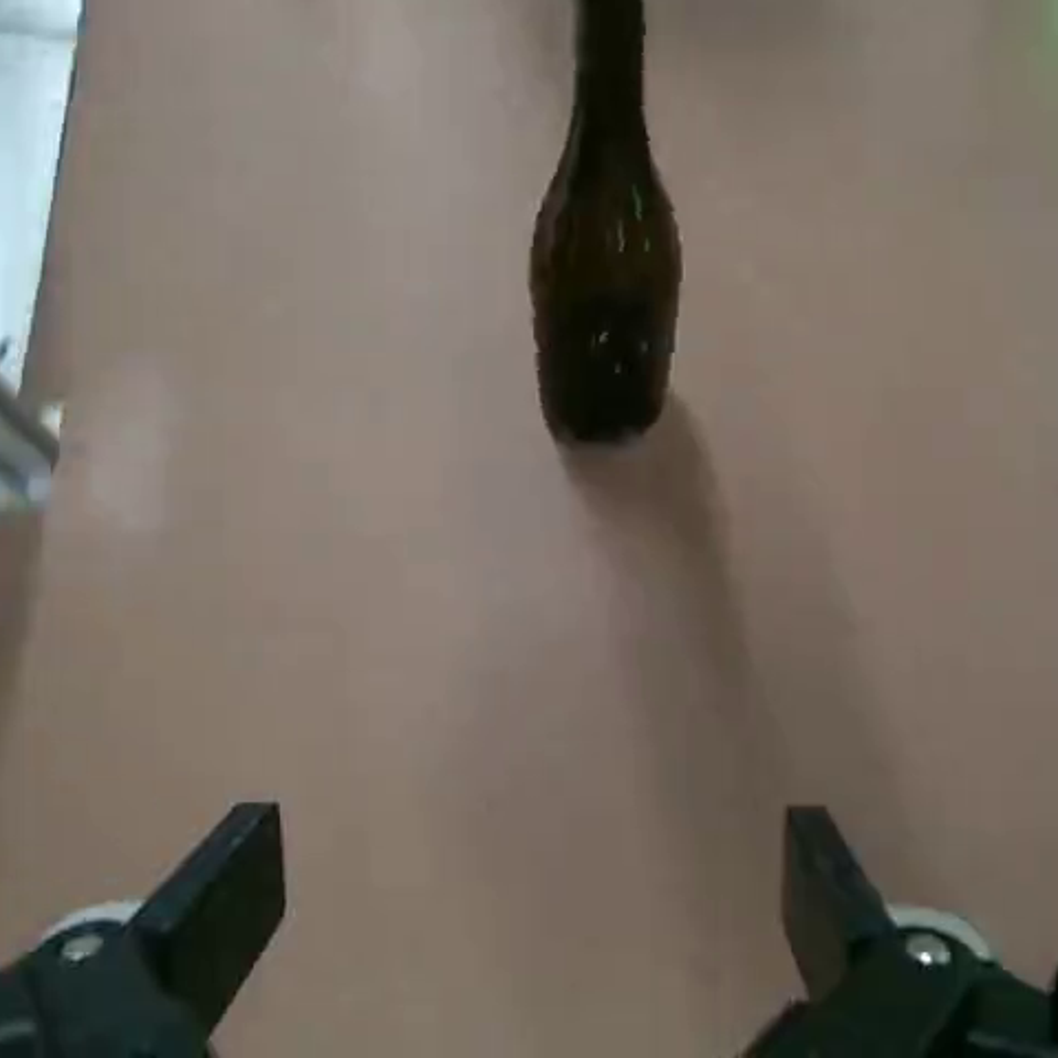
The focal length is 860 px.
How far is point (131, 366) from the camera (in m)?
0.60
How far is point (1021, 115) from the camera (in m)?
0.70
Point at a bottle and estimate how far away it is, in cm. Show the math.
Pixel: (605, 285)
Endpoints: (536, 222), (675, 222)
Apparent size = 675 − 536 = 139 px
Actual size ≈ 7.4 cm
Distance = focal length × actual size / apparent size = 860 × 7.4 / 139 = 45.8 cm
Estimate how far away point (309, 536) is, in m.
0.54
